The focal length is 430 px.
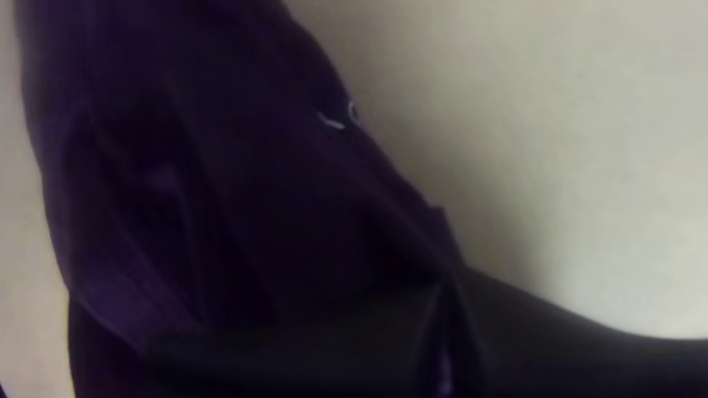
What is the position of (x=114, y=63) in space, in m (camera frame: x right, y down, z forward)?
(-0.119, -0.060, 0.175)

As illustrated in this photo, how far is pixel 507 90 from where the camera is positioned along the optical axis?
5.85 inches

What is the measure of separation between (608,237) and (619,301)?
27mm

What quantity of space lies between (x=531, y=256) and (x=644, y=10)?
0.116 m

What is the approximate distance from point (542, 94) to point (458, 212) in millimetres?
55

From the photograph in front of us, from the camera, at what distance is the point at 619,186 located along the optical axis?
0.461ft

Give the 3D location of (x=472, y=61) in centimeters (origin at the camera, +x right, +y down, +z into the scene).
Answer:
(4.4, -5.2, 15.1)

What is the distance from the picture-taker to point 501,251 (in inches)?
5.89

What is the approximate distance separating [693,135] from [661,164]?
0.071 ft

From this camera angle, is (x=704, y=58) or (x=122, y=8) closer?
(x=704, y=58)

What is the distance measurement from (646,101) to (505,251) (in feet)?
0.275

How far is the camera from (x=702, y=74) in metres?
0.132

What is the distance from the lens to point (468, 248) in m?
0.152

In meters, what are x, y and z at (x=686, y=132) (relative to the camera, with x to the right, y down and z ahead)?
(0.133, -0.025, 0.134)

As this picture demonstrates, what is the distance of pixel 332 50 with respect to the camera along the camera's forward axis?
161mm

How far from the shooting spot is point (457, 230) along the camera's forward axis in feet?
0.501

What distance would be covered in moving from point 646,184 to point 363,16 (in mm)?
131

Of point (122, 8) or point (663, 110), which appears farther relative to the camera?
point (122, 8)

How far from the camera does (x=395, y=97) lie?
157 mm

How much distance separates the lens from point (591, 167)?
143 mm
